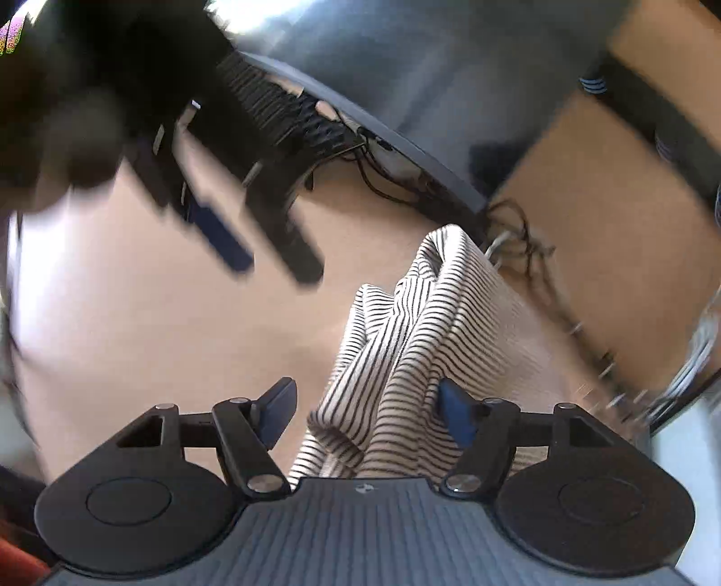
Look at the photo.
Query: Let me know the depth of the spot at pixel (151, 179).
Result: approximately 5.4 inches
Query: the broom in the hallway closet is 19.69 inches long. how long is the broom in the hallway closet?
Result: the broom is 19.69 inches long.
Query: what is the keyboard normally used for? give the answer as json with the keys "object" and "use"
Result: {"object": "keyboard", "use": "typing text and commands into a computer"}
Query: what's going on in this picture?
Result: a gripper is over a crumpled striped cloth on a light brown surface, with a monitor, a keyboard and some cables behind it.
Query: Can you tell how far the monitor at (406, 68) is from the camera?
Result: approximately 11.2 inches
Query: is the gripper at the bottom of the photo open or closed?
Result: the gripper is open.
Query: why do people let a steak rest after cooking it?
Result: resting lets the juices settle so the meat stays moist when it's cut.
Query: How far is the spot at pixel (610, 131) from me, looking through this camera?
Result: approximately 12.7 inches
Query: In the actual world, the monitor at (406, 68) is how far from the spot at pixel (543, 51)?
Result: approximately 5.6 inches
